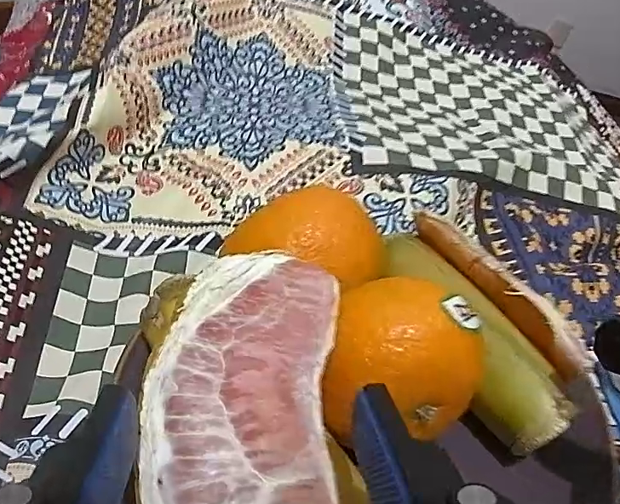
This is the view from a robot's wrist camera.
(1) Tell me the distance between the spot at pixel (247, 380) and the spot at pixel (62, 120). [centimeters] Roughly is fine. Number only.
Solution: 19
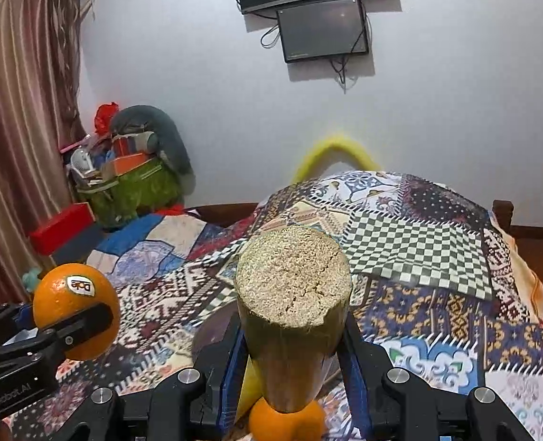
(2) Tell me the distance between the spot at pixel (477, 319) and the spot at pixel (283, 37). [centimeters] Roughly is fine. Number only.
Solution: 135
